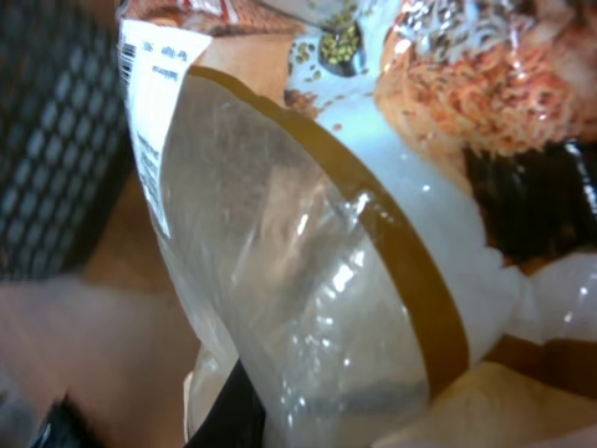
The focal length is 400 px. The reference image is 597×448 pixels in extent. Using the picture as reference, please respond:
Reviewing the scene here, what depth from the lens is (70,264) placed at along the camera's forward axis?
0.563 meters

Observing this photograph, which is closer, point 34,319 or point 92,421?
point 92,421

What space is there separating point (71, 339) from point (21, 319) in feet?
0.473

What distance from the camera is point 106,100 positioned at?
49.6 cm

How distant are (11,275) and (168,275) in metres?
0.198

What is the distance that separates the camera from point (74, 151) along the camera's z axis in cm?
49.0

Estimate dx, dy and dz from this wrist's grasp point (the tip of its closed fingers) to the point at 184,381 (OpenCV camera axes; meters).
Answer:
(-0.129, 0.147, 0.366)

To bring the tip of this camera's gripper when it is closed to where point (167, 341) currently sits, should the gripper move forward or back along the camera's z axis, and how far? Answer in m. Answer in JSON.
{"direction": "forward", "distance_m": 0.390}

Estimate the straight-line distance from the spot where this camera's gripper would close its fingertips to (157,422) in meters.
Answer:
0.451

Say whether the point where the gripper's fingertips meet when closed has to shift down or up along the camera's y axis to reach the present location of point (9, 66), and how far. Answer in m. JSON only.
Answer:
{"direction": "up", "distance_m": 0.193}

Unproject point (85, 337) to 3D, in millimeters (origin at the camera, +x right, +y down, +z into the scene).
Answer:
(-301, 160, 559)

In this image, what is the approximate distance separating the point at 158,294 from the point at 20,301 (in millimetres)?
325

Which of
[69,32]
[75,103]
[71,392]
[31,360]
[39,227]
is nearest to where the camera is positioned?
[69,32]

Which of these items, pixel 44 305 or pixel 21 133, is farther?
pixel 44 305

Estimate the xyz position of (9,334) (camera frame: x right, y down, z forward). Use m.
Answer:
(-0.481, 0.183, 0.654)

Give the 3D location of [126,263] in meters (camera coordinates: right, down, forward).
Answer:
(-0.237, 0.054, 0.549)

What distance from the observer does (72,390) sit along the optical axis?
1.800ft

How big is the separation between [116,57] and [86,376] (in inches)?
16.53

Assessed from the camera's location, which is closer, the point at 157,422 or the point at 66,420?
the point at 157,422

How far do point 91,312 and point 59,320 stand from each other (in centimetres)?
7.6

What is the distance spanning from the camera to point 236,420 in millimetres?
63

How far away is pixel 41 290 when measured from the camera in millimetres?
635

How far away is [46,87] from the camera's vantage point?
1.417ft

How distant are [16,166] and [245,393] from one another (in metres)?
0.492

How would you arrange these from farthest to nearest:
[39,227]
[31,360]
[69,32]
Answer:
[31,360] → [39,227] → [69,32]

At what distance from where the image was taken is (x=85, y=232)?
0.557 m

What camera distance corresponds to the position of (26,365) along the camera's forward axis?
614 mm
